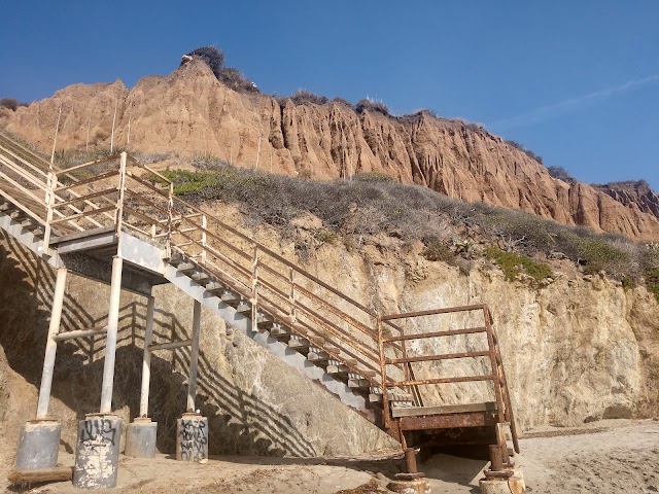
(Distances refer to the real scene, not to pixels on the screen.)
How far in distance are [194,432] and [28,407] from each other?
13.1ft

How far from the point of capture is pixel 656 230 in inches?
2133

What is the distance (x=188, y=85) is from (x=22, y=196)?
33.4m

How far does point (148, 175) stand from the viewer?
21.4 metres

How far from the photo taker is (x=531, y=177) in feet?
186

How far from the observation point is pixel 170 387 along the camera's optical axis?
13617 mm

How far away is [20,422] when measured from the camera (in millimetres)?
11945

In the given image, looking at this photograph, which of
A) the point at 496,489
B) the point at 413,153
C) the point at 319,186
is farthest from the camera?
the point at 413,153

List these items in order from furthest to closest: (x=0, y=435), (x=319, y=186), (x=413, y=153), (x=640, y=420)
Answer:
(x=413, y=153) > (x=319, y=186) > (x=640, y=420) > (x=0, y=435)

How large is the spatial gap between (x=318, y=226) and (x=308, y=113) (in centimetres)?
2954

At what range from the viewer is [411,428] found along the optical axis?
31.1 ft

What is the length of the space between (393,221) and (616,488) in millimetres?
13518

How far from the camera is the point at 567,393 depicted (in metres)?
20.0

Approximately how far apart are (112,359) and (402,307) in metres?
11.9

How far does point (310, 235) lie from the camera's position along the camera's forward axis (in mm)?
19844

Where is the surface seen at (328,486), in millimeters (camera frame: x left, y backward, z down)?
(9, -9156, 4071)

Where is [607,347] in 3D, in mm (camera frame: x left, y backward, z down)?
(-10758, -20875, 3892)

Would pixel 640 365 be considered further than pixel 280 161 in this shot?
No

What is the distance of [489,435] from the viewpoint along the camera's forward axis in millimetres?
9852

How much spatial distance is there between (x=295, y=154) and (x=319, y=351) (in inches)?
1320

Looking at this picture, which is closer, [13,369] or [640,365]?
[13,369]

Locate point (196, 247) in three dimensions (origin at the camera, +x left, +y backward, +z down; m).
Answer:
(4.27, -17.25, 0.02)

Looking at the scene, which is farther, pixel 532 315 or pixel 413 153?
pixel 413 153
